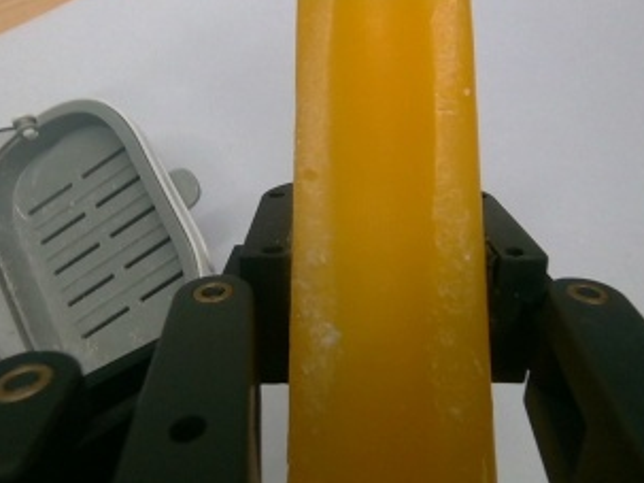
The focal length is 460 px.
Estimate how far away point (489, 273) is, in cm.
8.3
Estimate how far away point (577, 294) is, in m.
0.08
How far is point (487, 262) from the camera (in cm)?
8.3
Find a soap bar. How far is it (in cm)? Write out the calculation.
Position in the image: (390, 375)
Edge pixels: (294, 231), (481, 231)
Size in pixels = 481 - 294 = 187 px
Actual size ≈ 3.1 cm
Depth = focal length · actual size / size in pixels = 460 · 3.1 / 187 = 7.6 cm
